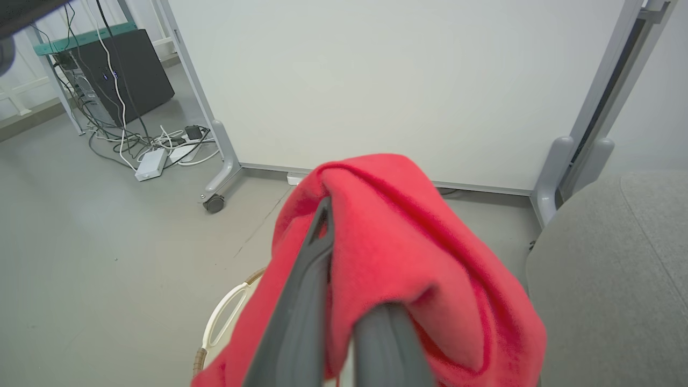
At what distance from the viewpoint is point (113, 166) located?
47.16 inches

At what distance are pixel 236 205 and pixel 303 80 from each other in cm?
46.8

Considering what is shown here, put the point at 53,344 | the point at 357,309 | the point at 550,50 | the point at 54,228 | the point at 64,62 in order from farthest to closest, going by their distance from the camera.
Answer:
the point at 64,62, the point at 54,228, the point at 53,344, the point at 550,50, the point at 357,309

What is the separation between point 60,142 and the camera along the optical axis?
151.7cm

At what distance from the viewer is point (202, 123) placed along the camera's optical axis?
1.49 metres

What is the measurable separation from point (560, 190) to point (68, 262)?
1.42 metres

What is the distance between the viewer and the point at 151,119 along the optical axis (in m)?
1.66

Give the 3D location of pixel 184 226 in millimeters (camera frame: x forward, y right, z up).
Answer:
(831, -500, -112)

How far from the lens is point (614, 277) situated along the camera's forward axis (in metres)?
0.26

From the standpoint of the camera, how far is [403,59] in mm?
571

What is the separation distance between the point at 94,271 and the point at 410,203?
3.286ft

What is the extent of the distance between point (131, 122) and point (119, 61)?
36.1cm

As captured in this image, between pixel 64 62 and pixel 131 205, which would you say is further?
pixel 64 62

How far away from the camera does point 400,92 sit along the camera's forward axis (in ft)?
2.02

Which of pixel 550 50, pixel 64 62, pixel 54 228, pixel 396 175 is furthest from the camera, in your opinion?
pixel 64 62

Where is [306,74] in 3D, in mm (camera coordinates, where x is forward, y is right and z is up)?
(658, -87, 295)

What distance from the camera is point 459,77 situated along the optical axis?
22.02 inches

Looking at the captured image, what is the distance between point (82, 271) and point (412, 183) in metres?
1.04

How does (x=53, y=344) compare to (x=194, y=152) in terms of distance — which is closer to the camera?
(x=53, y=344)

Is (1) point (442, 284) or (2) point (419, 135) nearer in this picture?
(1) point (442, 284)

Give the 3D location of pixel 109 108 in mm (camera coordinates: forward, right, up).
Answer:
(1430, -1302, 466)

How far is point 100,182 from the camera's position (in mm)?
1101

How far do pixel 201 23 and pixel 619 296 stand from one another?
921 millimetres
